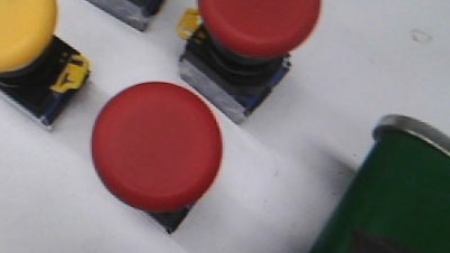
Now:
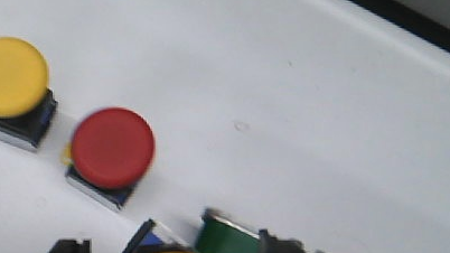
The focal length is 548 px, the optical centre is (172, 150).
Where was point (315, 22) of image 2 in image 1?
out of view
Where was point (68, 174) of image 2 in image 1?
[185, 54]
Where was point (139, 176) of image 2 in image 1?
[292, 49]
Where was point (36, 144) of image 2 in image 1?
[147, 16]
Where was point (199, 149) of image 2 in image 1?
[361, 59]
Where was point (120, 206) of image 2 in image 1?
[248, 113]
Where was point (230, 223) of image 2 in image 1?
[426, 135]
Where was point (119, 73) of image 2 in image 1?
out of view
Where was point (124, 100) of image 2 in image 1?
out of view
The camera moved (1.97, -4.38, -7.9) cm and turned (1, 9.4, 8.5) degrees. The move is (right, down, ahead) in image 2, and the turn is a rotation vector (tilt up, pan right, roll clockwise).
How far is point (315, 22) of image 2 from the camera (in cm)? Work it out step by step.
Same point in image 1: out of view, so can't triangulate
Depth: about 36.9 cm
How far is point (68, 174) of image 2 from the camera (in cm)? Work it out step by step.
Same point in image 1: (185, 54)
Lens distortion: small
Corrected for the turn = (185, 54) rotated by (-1, -9.4, -8.5) degrees = (81, 69)
Shift in y = 69 - 174 = -105 px
Pixels from centre = 69 - 150 = -81 px
Depth = (focal length * move down - pixels from centre * move ahead) / shift = (548 * (-4.38) - (-81) * (-7.9)) / (-105) = (-2400.24 - 639.9) / (-105) = -3040.14 / (-105) = 29.0 cm
